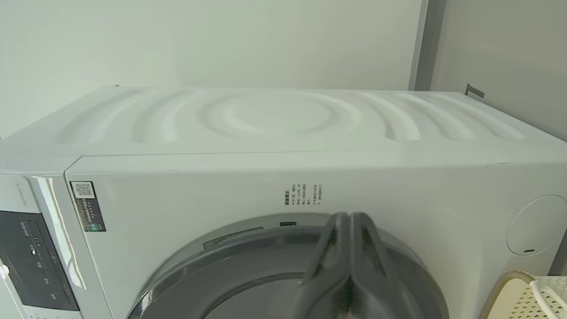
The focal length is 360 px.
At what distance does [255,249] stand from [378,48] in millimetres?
662

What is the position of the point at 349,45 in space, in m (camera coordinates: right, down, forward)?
(0.159, -0.273, 0.867)

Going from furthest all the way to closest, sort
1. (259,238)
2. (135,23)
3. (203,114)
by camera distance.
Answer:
1. (135,23)
2. (203,114)
3. (259,238)

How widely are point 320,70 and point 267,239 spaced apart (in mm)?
605

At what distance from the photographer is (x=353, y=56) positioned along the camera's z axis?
2.888 ft

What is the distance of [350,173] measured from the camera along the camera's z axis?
386 millimetres

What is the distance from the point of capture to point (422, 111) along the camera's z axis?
556 mm

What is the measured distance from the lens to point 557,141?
453mm

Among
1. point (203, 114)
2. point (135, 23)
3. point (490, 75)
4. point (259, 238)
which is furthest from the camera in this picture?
point (135, 23)

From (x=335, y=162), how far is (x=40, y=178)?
29.8cm

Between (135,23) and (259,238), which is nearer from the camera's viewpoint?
(259,238)

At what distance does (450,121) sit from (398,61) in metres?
0.414

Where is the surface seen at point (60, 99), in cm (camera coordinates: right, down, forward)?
(-50.5, -13.4, 89.6)

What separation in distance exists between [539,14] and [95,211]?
0.746 metres

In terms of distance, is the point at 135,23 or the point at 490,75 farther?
the point at 135,23

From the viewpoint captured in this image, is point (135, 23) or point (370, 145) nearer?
point (370, 145)

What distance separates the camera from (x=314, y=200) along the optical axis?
40.0cm

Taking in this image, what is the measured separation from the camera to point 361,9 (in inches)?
32.67

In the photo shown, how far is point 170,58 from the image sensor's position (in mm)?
867

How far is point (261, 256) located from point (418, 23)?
28.14 inches

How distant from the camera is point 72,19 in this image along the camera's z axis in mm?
821

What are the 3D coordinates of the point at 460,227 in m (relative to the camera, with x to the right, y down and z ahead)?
(0.220, 0.084, 0.415)

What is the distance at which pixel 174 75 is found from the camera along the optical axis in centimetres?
88.4
